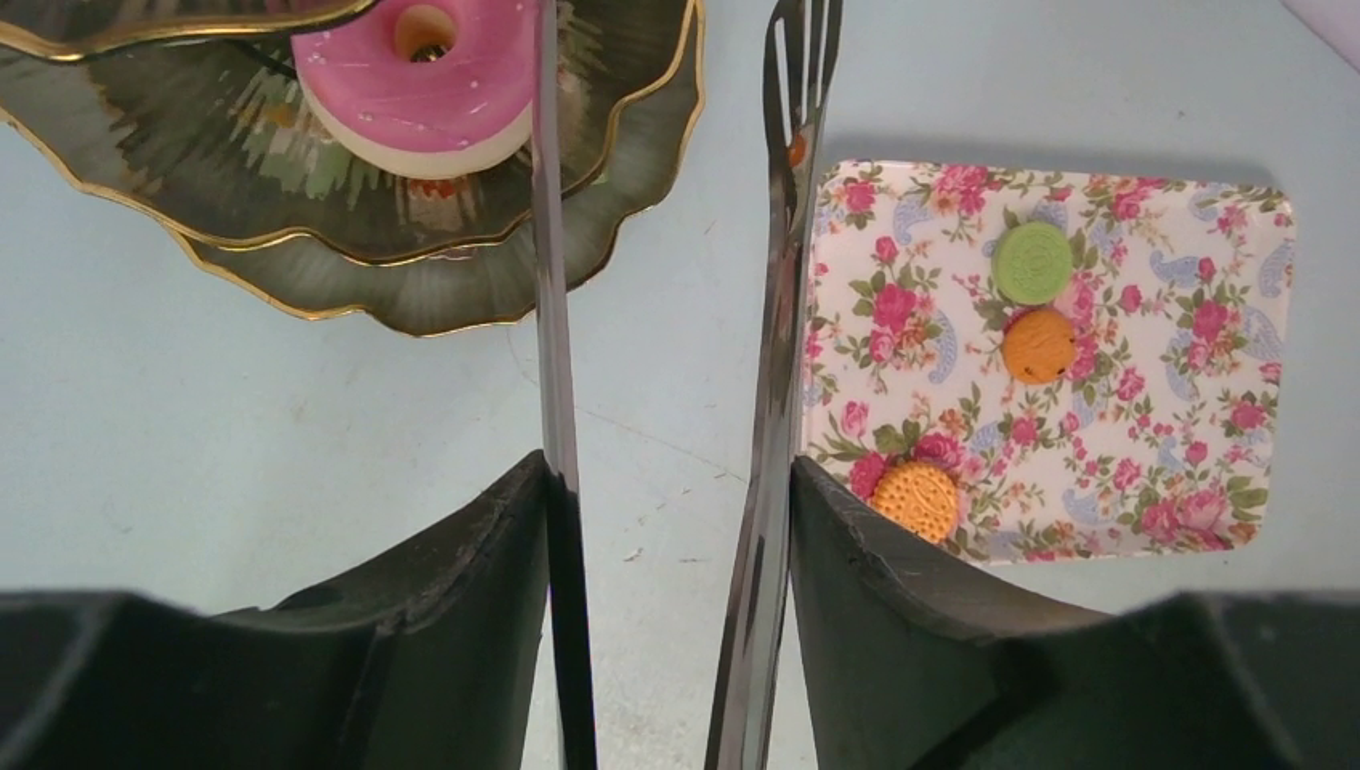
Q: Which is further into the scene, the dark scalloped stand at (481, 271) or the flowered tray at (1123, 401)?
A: flowered tray
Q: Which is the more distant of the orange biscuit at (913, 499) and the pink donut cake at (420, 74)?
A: orange biscuit
